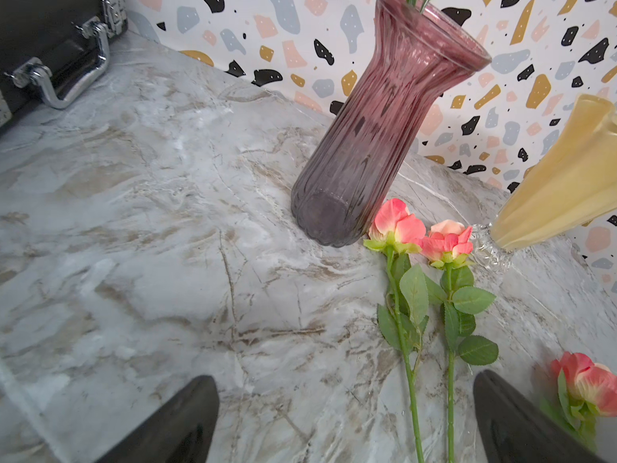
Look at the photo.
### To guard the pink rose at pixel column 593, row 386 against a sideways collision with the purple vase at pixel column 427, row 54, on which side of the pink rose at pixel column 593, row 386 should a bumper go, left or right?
left

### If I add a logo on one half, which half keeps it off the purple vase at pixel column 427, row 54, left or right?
left

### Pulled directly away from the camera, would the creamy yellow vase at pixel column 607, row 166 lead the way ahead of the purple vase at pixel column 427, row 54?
yes

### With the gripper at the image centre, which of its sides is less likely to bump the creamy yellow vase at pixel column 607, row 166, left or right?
left

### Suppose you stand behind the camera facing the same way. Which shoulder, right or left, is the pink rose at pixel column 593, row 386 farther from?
left

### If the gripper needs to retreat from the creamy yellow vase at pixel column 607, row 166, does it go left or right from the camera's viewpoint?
left

